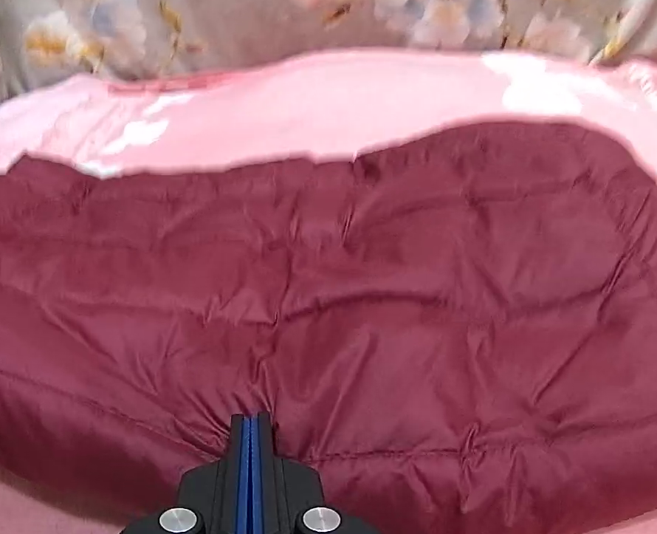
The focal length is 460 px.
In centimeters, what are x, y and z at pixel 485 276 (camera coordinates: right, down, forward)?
(5.8, 0.2, 16.1)

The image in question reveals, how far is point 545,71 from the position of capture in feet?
2.098

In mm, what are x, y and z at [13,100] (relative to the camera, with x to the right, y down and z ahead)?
(-606, -358, 713)

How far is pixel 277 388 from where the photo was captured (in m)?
0.127

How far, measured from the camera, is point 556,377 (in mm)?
125

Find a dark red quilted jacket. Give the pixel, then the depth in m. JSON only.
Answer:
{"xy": [328, 301], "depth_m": 0.157}

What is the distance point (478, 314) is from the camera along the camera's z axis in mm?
150

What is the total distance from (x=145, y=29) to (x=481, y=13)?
1.946 feet

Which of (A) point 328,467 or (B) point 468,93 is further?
(B) point 468,93

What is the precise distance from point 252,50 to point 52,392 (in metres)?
0.764

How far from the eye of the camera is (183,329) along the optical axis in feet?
0.478

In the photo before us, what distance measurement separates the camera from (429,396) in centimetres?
12.3

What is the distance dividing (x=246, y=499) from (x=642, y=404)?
0.384ft

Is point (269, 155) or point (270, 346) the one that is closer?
point (270, 346)

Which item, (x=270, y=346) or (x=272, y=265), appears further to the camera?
(x=272, y=265)

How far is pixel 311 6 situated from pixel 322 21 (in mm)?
33

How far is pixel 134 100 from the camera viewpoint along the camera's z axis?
0.742m

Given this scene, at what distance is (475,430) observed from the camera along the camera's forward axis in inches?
4.52
